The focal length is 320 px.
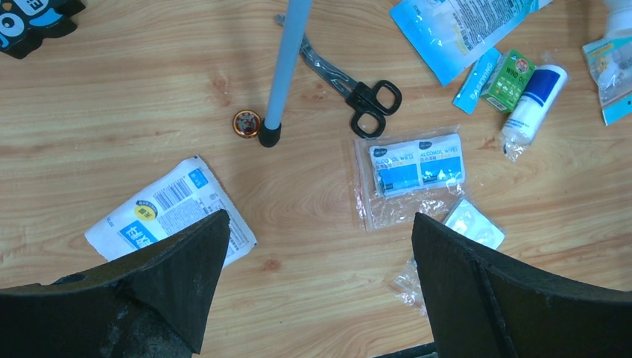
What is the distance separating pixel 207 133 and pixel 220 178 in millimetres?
43

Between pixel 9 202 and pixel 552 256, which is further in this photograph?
pixel 552 256

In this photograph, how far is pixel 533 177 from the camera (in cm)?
36.3

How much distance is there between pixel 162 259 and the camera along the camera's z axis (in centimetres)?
8.9

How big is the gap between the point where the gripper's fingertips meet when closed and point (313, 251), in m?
0.173

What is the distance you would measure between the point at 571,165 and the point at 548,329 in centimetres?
40.1

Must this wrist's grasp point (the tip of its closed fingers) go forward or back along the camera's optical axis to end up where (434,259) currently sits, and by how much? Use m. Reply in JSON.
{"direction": "back", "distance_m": 0.028}

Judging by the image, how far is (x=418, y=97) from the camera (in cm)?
33.2

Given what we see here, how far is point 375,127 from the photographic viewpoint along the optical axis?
0.323 metres

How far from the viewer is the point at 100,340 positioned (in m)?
0.063

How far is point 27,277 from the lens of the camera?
10.50 inches

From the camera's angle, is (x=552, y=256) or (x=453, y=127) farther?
(x=552, y=256)

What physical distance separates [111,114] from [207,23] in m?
0.116

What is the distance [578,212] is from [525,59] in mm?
193

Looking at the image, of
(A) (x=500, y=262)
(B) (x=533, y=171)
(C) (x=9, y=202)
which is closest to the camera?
(A) (x=500, y=262)

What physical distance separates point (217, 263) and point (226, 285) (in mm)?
184

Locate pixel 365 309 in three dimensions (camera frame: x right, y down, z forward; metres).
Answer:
(0.044, 0.129, 0.327)

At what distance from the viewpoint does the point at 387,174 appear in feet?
1.041

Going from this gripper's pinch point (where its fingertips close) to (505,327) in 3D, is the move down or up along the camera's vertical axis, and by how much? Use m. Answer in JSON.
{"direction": "down", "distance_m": 0.017}

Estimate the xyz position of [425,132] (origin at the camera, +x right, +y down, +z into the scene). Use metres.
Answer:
(0.107, -0.051, 0.332)

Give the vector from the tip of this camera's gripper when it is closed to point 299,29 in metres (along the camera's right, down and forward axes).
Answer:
(-0.012, -0.110, 0.045)

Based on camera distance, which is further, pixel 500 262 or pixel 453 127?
pixel 453 127

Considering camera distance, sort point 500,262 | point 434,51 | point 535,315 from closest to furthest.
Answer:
1. point 535,315
2. point 500,262
3. point 434,51

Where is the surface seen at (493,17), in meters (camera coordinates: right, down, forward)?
(0.180, -0.172, 0.333)

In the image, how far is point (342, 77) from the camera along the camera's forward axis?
31.2 centimetres

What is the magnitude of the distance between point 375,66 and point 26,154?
1.042 ft

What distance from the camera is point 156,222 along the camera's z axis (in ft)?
0.887
